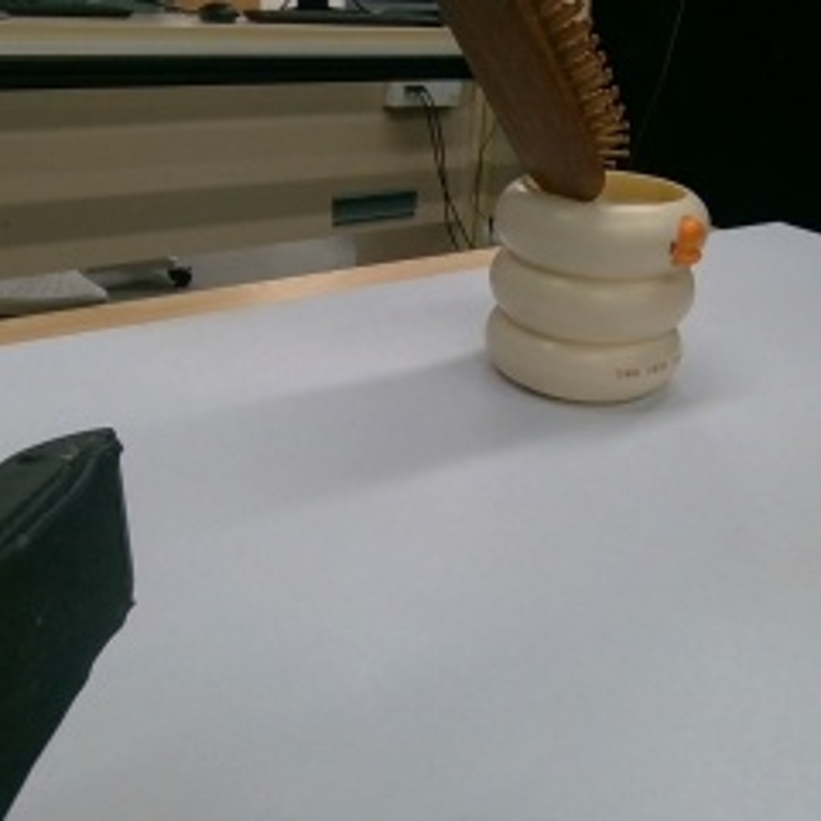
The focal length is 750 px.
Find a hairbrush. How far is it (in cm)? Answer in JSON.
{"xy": [525, 39], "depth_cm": 28.5}
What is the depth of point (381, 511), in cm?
29.2
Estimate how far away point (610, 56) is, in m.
1.44
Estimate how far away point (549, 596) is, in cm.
25.3
